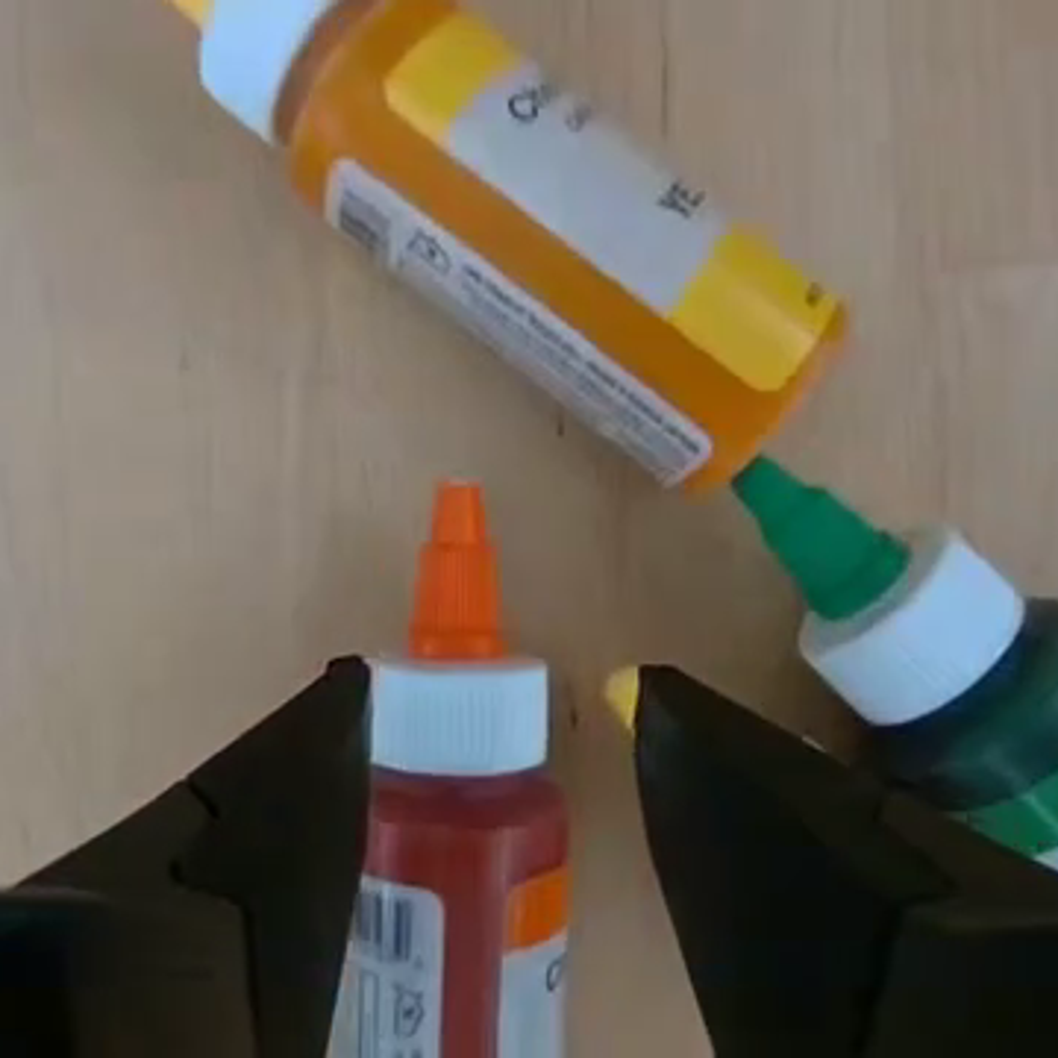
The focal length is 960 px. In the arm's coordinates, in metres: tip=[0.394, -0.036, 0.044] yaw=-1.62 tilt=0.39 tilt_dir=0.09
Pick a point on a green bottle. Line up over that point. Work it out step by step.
Green bottle: at (1021, 721)
Where the gripper would land: (495, 687)
Offset right in the image ≈ 0.068 m
Offset up in the image ≈ -0.005 m
Image right, in the arm's axes = (cos(yaw), sin(yaw)) = (cos(-1.62), sin(-1.62)) = (-0.049, -0.999)
Image up, in the arm's axes = (-sin(yaw), cos(yaw)) = (0.999, -0.049)
Move = offset right · image right + offset up · image up = 0.068 · (-0.049, -0.999) + (-0.005) · (0.999, -0.049) = (-0.008, -0.068) m
Target = tip + move = (0.394, -0.036) + (-0.008, -0.068) = (0.386, -0.104) m
Distance to move = √((-0.008)² + (-0.068)²) = 0.068 m
Lined up to begin with (within 0.02 m)? 0.068 ≥ 0.02, so no
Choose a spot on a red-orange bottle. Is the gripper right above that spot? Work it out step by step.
Red-orange bottle: at (459, 856)
Where the gripper would land: (495, 687)
Offset right in the image ≈ -0.005 m
Offset up in the image ≈ -0.021 m
Image right, in the arm's axes = (cos(yaw), sin(yaw)) = (cos(-1.62), sin(-1.62)) = (-0.049, -0.999)
Image up, in the arm's axes = (-sin(yaw), cos(yaw)) = (0.999, -0.049)
Move = offset right · image right + offset up · image up = -0.005 · (-0.049, -0.999) + (-0.021) · (0.999, -0.049) = (-0.021, 0.006) m
Target = tip + move = (0.394, -0.036) + (-0.021, 0.006) = (0.373, -0.030) m
Distance to move = √((-0.021)² + 0.006²) = 0.022 m
Lined up (within 0.02 m)? 0.022 ≥ 0.02, so no
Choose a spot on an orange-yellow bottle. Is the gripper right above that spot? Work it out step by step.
Orange-yellow bottle: at (556, 236)
Where the gripper would land: (495, 687)
Offset right in the image ≈ 0.008 m
Offset up in the image ≈ 0.058 m
Image right, in the arm's axes = (cos(yaw), sin(yaw)) = (cos(-1.62), sin(-1.62)) = (-0.049, -0.999)
Image up, in the arm's axes = (-sin(yaw), cos(yaw)) = (0.999, -0.049)
Move = offset right · image right + offset up · image up = 0.008 · (-0.049, -0.999) + 0.058 · (0.999, -0.049) = (0.058, -0.011) m
Target = tip + move = (0.394, -0.036) + (0.058, -0.011) = (0.452, -0.047) m
Distance to move = √(0.058² + (-0.011)²) = 0.059 m
Lined up (within 0.02 m)? 0.059 ≥ 0.02, so no
